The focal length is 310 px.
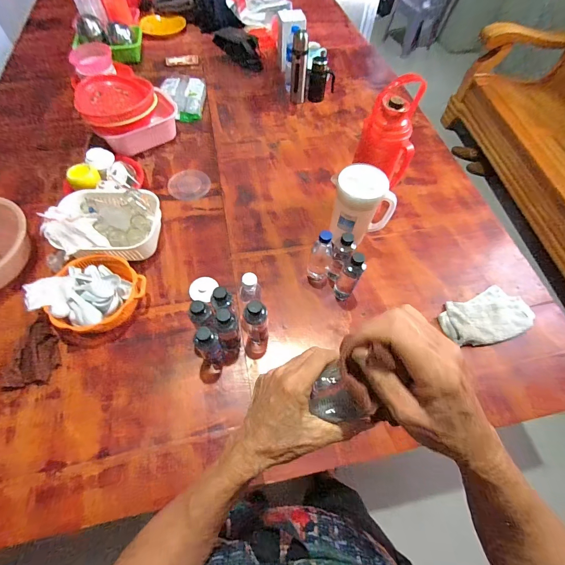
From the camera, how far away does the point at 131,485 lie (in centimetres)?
65.2

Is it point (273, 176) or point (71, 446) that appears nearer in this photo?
point (71, 446)

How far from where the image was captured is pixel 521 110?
165.0 cm

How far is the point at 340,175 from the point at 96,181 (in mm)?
806

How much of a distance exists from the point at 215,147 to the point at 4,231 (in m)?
0.728

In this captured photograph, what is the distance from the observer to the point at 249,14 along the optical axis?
5.154ft

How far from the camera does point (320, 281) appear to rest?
88.9cm

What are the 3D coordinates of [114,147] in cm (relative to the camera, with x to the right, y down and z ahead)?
(-59.6, -48.0, 109.0)

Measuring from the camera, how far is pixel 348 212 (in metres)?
0.799

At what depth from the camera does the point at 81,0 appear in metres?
1.494

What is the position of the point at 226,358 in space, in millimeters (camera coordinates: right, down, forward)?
(-143, 194, 783)

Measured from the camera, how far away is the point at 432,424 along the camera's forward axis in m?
0.205

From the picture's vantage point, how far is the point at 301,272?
0.903 metres

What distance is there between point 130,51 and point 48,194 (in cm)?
86.4

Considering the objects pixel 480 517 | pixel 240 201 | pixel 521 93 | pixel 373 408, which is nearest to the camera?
pixel 373 408

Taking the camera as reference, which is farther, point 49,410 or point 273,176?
point 273,176

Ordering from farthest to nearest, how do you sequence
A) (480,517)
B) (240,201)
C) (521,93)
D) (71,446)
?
(521,93), (240,201), (71,446), (480,517)

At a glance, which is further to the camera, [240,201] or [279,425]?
[240,201]

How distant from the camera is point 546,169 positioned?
1.483 m

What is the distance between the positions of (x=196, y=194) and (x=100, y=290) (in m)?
0.462

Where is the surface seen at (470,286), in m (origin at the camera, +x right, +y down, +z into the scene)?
(0.548, 0.013, 0.890)

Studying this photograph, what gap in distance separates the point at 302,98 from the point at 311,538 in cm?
142.3

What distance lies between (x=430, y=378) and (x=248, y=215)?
2.898 ft
